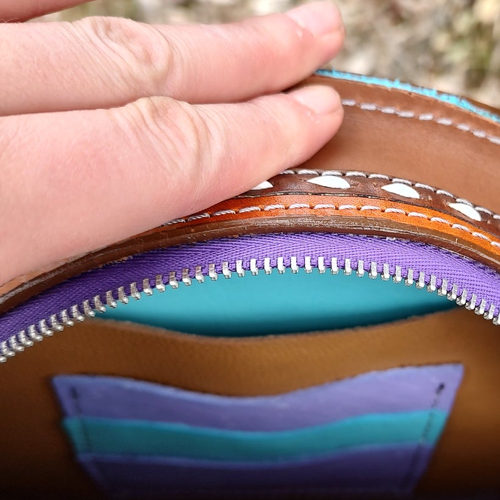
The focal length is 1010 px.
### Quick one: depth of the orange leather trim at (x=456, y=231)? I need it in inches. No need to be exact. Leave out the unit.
8

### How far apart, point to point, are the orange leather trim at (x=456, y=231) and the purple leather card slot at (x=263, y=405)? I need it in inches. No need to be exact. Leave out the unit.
3

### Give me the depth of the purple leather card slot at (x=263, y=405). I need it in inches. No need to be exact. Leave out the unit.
10

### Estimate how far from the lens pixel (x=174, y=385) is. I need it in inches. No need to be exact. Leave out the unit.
10

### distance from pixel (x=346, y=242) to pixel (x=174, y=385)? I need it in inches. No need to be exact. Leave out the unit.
3

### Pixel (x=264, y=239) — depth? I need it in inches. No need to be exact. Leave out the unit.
8

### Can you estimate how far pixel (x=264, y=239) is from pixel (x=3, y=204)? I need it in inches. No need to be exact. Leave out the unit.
2

